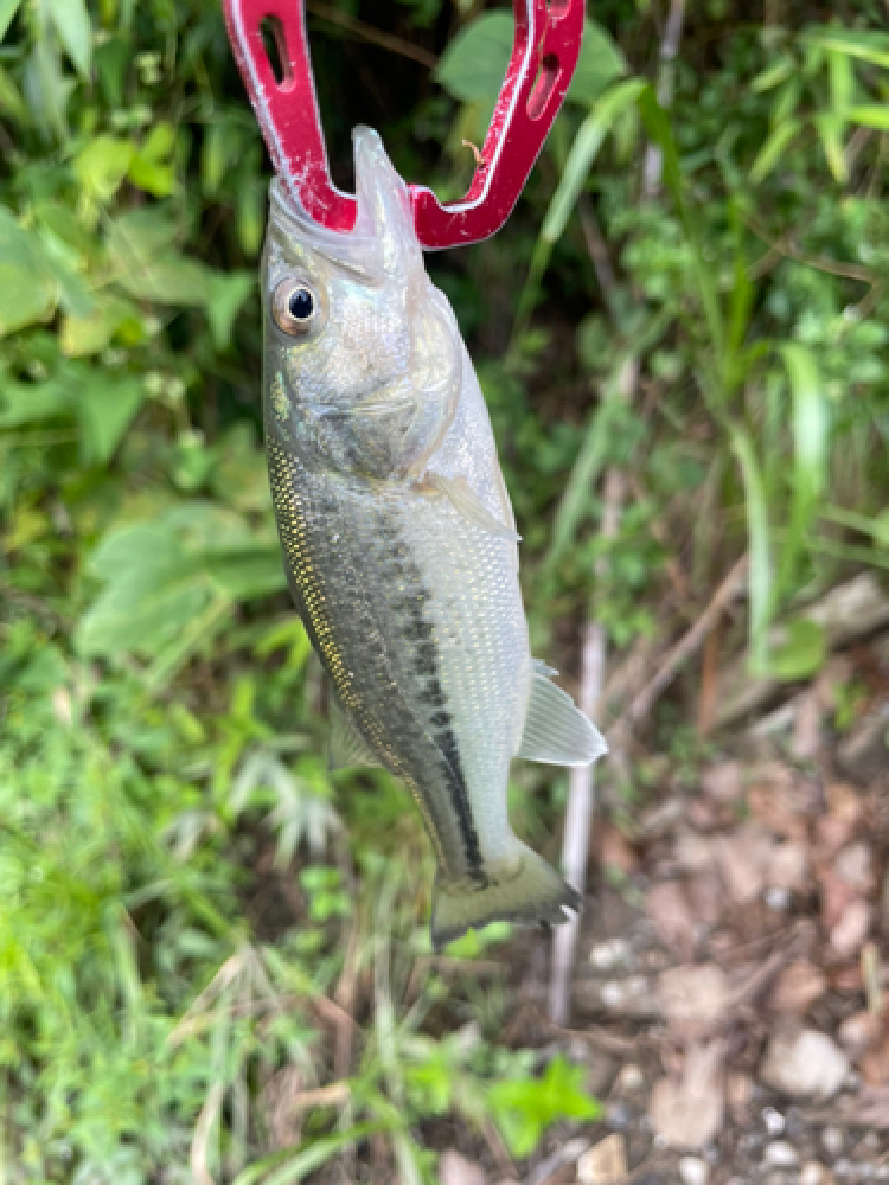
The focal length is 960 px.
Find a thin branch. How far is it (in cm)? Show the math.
Pixel: (681, 652)
Edges: (615, 738), (745, 555)
Apparent size = √((745 - 615)² + (738 - 555)²) = 224 px
Actual size ≈ 10.0 cm
Depth = focal length · actual size / apparent size = 960 · 10.0 / 224 = 42.9 cm
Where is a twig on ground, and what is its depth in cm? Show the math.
Pixel: (586, 773)
Edges: (558, 1020), (634, 361)
Apparent size = √((634 - 558)² + (1020 - 361)²) = 663 px
Actual size ≈ 29.1 cm
Depth = focal length · actual size / apparent size = 960 · 29.1 / 663 = 42.1 cm
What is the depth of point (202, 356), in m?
0.405
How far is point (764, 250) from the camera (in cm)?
35.7
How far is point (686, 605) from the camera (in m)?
0.427
